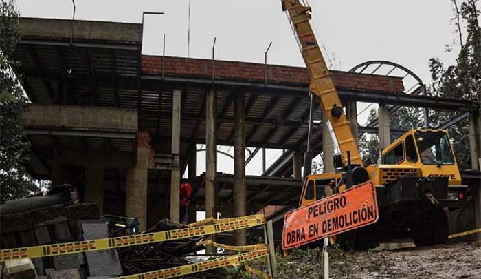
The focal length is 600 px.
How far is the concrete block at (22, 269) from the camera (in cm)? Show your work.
Endpoints: (3, 268), (35, 268)
Real span ≈ 38.2 cm
Span in pixels = 35 − 3 = 32 px
Depth = focal length × real span / span in pixels = 600 × 38.2 / 32 = 716.2 cm
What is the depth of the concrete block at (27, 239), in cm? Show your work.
Endpoints: (25, 230), (28, 246)
Real span ≈ 22.3 cm
Span in pixels = √((28 − 25)² + (246 − 230)²) = 16 px
Depth = focal length × real span / span in pixels = 600 × 22.3 / 16 = 836.2 cm
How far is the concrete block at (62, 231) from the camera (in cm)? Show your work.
Endpoints: (59, 222), (65, 241)
Real span ≈ 28.0 cm
Span in pixels = √((65 − 59)² + (241 − 222)²) = 20 px
Depth = focal length × real span / span in pixels = 600 × 28.0 / 20 = 840.0 cm
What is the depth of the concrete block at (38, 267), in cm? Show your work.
Endpoints: (37, 258), (40, 276)
Real span ≈ 23.3 cm
Span in pixels = √((40 − 37)² + (276 − 258)²) = 18 px
Depth = focal length × real span / span in pixels = 600 × 23.3 / 18 = 776.7 cm
